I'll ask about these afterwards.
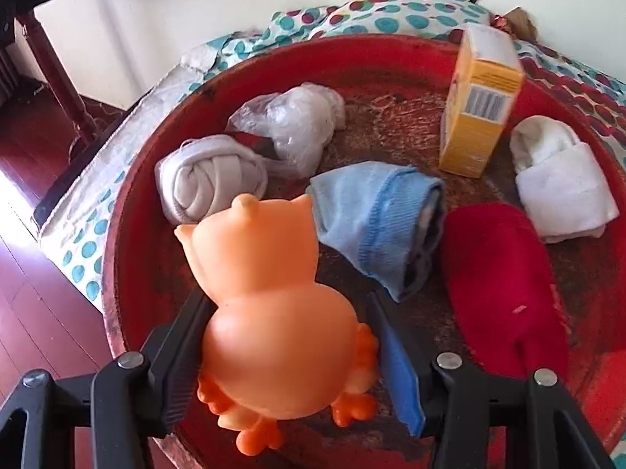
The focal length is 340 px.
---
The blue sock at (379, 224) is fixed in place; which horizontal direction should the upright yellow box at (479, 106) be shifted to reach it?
left
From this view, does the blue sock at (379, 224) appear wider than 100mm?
Nope
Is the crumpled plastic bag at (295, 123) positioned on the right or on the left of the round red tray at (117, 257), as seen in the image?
right
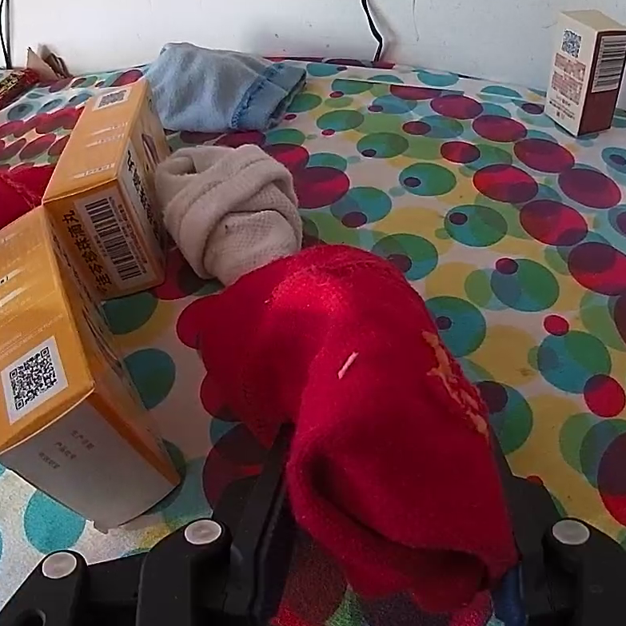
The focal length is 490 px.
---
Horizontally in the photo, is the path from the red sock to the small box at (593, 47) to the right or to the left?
right
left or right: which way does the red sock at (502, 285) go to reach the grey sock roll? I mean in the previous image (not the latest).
left
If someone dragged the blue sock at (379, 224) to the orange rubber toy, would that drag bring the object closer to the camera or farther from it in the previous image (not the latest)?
closer
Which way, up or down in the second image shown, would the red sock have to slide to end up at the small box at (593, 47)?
up
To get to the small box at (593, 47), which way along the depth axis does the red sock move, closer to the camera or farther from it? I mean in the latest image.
farther
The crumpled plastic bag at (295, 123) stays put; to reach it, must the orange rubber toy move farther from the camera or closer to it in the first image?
farther
